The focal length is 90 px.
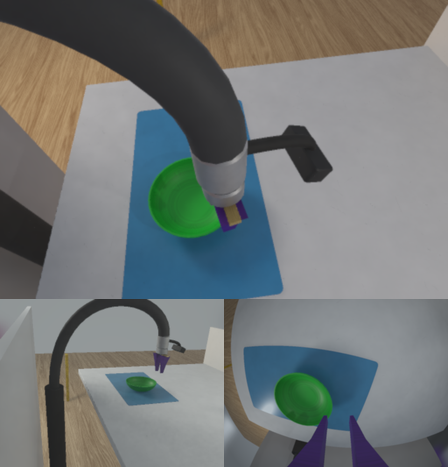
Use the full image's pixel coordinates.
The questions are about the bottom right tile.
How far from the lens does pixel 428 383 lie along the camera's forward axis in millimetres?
212

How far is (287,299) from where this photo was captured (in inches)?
5.54

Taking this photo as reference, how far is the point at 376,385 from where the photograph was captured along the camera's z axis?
0.737 ft

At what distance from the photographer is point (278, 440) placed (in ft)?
1.62

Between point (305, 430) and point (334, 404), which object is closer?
point (334, 404)

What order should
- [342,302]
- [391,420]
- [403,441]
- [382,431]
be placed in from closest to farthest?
[342,302]
[391,420]
[382,431]
[403,441]

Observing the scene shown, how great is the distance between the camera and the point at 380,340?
181mm

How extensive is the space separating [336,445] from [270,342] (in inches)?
17.81

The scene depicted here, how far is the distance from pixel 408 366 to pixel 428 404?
249mm

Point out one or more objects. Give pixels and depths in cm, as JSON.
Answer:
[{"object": "bowl", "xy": [302, 399], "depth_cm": 24.2}]

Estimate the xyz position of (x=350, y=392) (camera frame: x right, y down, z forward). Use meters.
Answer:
(0.036, 0.026, 0.235)

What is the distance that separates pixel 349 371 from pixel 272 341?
21.8cm

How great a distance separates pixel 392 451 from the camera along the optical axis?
20.59 inches

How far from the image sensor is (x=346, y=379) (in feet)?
0.72

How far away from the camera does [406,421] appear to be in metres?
0.28

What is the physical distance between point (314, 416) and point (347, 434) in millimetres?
155

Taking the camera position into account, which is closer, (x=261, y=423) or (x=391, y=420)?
(x=391, y=420)

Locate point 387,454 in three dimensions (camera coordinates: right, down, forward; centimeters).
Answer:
(42.4, 58.3, 50.9)
